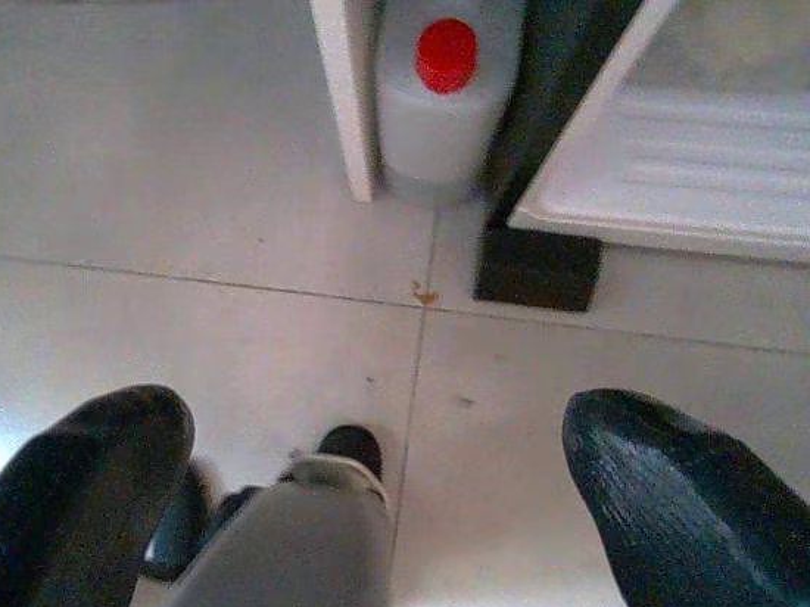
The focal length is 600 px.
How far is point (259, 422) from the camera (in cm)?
62.6
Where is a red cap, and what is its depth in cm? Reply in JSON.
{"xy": [446, 87], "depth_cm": 41.5}
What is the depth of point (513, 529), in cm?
59.5
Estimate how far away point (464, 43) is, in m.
0.394
